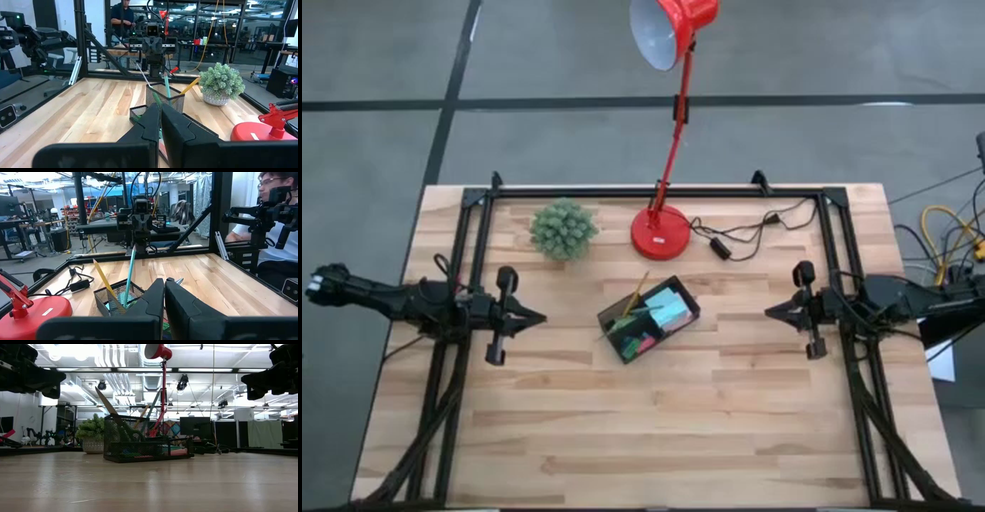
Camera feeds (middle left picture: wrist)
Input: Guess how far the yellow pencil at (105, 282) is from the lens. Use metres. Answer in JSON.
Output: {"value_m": 0.297}
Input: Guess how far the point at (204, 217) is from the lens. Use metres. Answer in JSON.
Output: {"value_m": 0.726}
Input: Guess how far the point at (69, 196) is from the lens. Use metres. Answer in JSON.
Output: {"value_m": 4.085}
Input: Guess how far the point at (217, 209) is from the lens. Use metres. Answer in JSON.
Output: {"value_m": 0.710}
